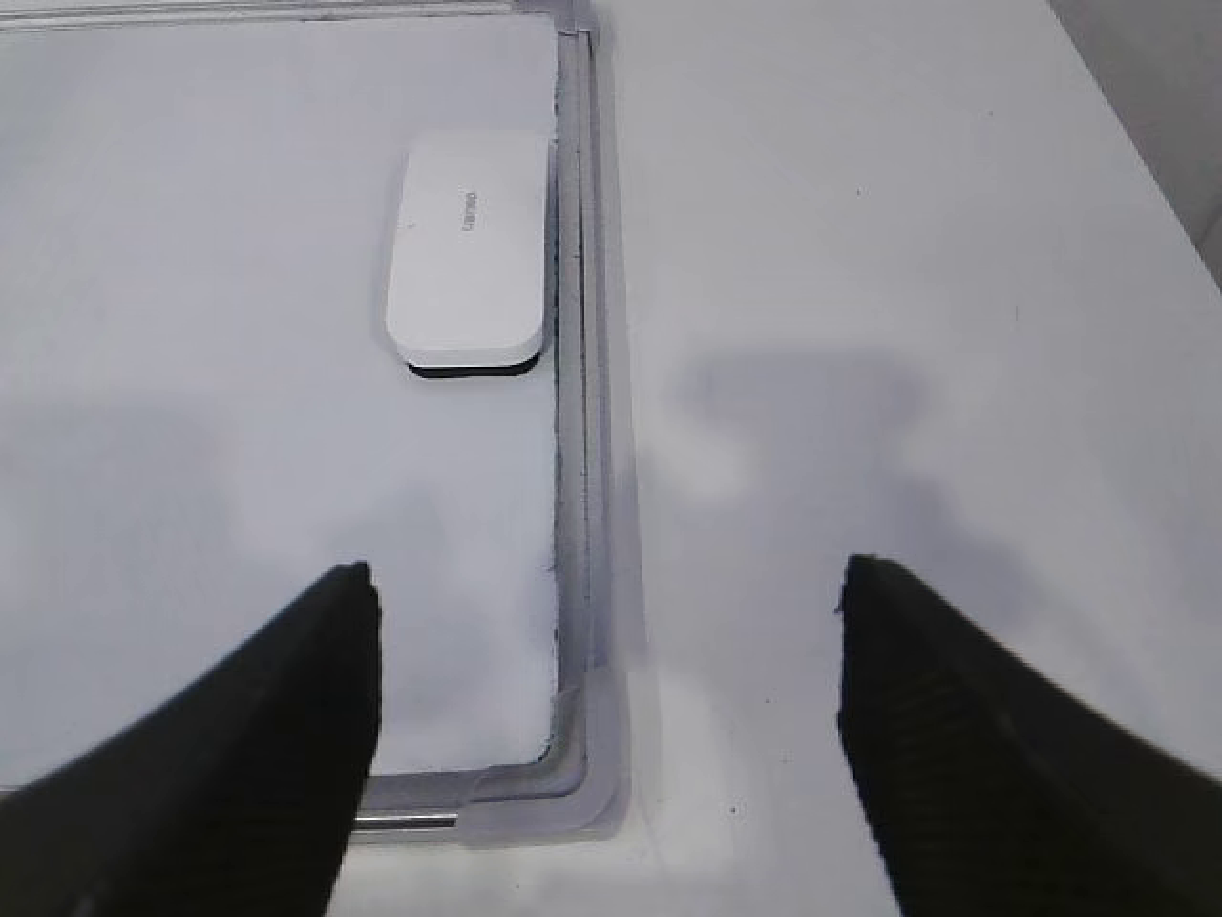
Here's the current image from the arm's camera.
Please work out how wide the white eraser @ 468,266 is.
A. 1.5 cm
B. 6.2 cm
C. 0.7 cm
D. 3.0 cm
B

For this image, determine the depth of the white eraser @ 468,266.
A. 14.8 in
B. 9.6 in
A

